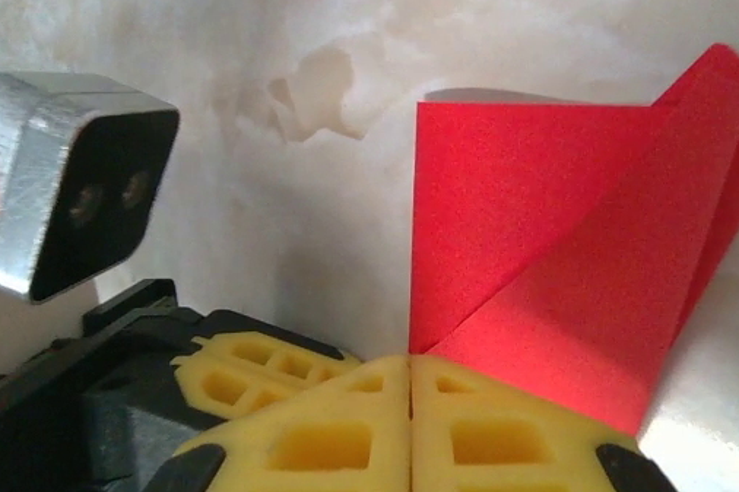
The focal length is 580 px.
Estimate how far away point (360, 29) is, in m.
0.16
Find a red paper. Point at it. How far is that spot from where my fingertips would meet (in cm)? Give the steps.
Where the fingertips would meet: at (411, 385), depth ≈ 9.3 cm
Red paper: at (577, 227), depth ≈ 11.2 cm
Ahead = object depth - fingertip depth = 11.2 - 9.3 = 1.9 cm
Right of the fingertips ≈ 3.3 cm
Down from the fingertips ≈ -2.4 cm
Straight-line distance = √(ahead² + right² + down²) = √(1.9² + 3.3² + (-2.4)²) = 4.5 cm
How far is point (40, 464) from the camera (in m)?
0.11
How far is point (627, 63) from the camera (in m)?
0.11
